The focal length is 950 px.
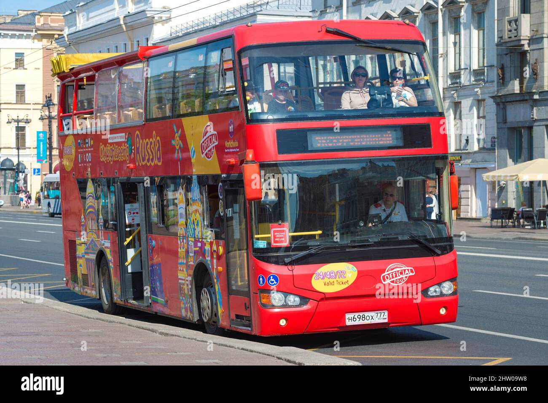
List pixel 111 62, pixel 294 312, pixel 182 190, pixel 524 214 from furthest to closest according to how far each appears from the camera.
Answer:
pixel 524 214 > pixel 111 62 > pixel 182 190 > pixel 294 312

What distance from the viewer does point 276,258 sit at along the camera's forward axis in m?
10.6

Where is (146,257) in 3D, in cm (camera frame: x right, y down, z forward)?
(-197, 86, 1464)

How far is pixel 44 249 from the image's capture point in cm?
3103

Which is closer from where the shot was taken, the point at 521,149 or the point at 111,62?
the point at 111,62

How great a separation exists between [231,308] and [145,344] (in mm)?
1408

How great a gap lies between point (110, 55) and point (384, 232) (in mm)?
7374

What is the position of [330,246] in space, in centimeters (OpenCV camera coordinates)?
(63, 50, 1071)

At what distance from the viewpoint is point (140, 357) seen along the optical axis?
30.6ft

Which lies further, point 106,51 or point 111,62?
point 106,51

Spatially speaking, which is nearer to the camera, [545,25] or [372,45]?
[372,45]

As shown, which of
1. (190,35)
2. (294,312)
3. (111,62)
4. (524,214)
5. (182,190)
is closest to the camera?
(294,312)

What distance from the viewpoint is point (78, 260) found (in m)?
17.8

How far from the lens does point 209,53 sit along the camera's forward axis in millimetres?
12070

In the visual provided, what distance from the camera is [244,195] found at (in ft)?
36.1

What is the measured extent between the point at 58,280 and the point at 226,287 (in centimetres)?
1125

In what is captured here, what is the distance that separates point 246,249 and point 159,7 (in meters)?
57.8

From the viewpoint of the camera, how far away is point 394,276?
1093 cm

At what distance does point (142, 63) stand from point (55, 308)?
4.15 metres

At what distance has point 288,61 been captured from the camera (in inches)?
433

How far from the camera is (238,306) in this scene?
11344mm

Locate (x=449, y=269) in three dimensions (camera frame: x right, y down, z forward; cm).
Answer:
(206, 80, 1113)

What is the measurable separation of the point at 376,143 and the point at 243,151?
1.54 meters
